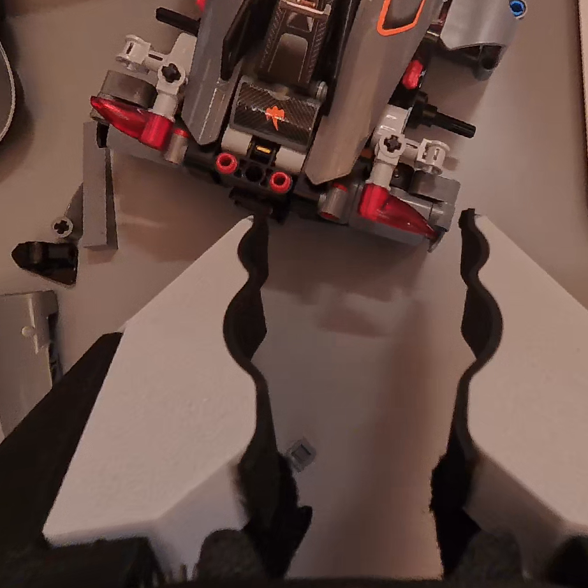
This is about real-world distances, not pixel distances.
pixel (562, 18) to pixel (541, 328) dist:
7 in
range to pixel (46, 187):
8 in
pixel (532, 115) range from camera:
7 in
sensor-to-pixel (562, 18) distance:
7 in
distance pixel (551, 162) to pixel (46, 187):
7 in
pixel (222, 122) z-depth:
6 in
